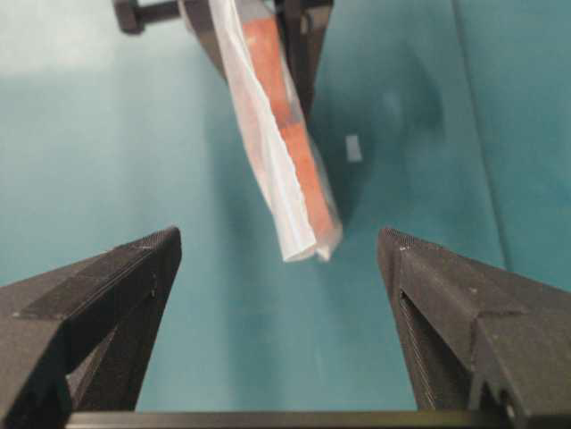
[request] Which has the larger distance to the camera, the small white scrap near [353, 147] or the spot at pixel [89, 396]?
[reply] the small white scrap near [353, 147]
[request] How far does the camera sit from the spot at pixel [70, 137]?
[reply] 40.9 centimetres
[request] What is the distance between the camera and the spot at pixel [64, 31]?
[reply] 42.3 centimetres
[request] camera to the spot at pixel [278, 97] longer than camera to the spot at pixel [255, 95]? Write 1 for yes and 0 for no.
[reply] 1
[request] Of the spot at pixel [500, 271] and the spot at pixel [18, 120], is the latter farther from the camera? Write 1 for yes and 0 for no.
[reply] 1
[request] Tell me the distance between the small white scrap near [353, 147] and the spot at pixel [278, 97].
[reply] 11.7 centimetres
